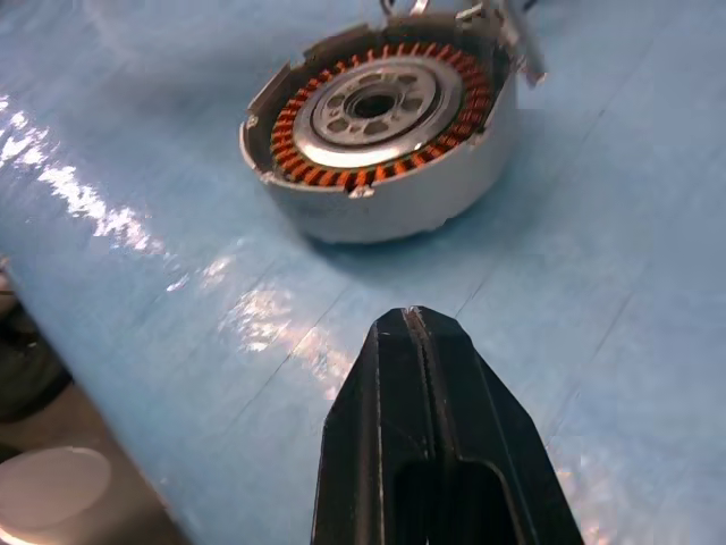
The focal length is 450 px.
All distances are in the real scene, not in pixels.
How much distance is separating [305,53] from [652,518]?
18.8cm

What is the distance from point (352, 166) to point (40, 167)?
0.809ft

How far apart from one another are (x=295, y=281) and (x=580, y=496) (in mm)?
106

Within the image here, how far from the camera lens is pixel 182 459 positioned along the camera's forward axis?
5.27 inches

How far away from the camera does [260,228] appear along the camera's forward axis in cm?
18.2

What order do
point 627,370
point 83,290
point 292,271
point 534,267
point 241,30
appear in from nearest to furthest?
1. point 627,370
2. point 534,267
3. point 292,271
4. point 83,290
5. point 241,30

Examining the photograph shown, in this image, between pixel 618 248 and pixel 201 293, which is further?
pixel 201 293

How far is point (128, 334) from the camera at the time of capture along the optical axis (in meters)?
0.172

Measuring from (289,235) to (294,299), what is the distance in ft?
0.098

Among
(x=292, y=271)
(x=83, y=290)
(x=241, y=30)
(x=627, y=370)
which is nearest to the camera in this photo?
(x=627, y=370)

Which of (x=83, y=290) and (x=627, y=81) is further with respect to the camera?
(x=83, y=290)

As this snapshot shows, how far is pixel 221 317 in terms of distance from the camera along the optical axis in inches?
6.40

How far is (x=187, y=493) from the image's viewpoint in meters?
0.127

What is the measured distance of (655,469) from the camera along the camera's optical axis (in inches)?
3.96

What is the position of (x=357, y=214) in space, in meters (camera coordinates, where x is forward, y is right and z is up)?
(0.140, 0.000, 0.018)

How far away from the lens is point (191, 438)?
13.7cm

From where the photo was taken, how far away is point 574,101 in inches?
6.67

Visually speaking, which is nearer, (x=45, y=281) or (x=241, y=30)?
(x=45, y=281)

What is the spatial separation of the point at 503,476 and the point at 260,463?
3.46 inches

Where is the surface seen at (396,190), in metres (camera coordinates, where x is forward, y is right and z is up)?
(0.131, 0.011, 0.024)

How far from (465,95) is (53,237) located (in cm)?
21.5

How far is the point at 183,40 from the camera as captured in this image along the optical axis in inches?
12.48

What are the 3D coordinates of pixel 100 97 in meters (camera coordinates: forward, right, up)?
(0.314, -0.182, 0.124)
